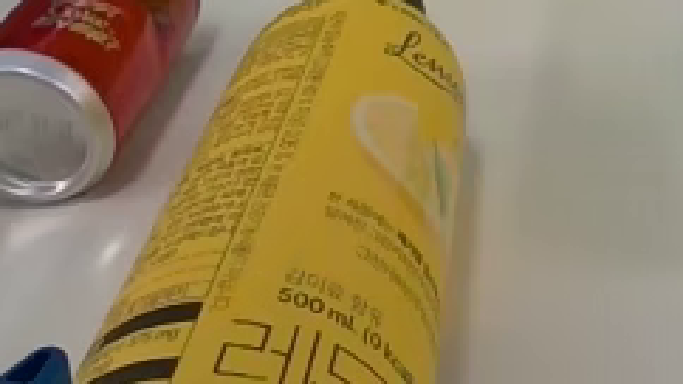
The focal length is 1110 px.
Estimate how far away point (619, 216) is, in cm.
29.9
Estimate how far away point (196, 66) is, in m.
0.416
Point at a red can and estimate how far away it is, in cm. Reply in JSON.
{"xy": [60, 86], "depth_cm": 32.2}
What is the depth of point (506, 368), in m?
0.253
